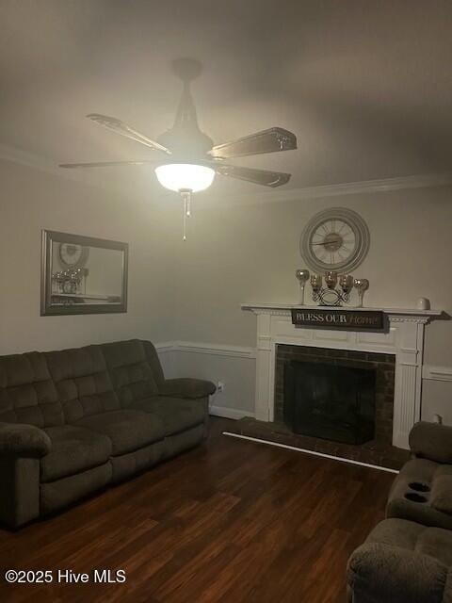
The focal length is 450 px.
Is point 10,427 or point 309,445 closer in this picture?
point 10,427

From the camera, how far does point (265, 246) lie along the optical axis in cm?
497

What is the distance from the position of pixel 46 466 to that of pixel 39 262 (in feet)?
6.06

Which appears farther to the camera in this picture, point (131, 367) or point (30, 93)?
point (131, 367)

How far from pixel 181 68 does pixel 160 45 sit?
0.65 feet

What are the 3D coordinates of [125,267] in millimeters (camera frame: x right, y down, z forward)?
(-1076, -369, 4809)

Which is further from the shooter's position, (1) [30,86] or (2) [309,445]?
(2) [309,445]

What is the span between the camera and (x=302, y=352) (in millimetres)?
4699

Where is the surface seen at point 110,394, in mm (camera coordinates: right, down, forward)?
(-1039, 835, 4035)

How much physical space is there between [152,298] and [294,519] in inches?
120

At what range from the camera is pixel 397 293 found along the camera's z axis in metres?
4.25

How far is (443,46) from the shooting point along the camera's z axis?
1.99m

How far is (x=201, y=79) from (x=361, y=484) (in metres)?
3.11

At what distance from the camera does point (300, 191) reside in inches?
185

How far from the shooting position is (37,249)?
389 cm

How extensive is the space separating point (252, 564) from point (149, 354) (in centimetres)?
254

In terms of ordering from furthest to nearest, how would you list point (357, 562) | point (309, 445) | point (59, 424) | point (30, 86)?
point (309, 445) > point (59, 424) > point (30, 86) > point (357, 562)

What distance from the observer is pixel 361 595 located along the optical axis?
1.63m

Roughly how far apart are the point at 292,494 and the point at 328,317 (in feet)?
5.74

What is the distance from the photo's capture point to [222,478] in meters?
3.60

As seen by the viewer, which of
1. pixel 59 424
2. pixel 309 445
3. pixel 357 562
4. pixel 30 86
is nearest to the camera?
pixel 357 562

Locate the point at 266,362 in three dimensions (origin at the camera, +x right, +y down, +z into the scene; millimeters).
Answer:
(447, 663, 4891)

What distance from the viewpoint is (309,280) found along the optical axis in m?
4.67
